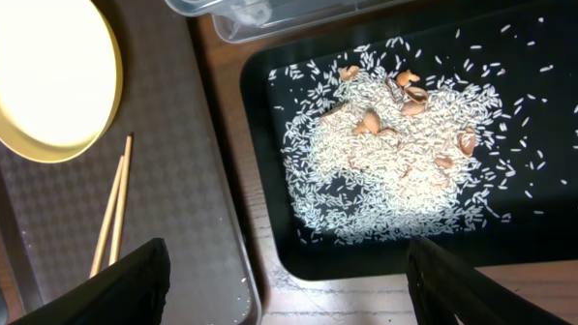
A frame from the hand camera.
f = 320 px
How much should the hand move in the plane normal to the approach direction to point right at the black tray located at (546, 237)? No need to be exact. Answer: right: 20 cm; down: 9 cm
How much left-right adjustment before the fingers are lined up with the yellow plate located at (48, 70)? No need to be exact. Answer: left: 25 cm
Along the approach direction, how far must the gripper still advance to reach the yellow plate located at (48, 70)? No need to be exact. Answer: 26 cm
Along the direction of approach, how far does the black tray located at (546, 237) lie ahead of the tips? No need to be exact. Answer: 11 cm
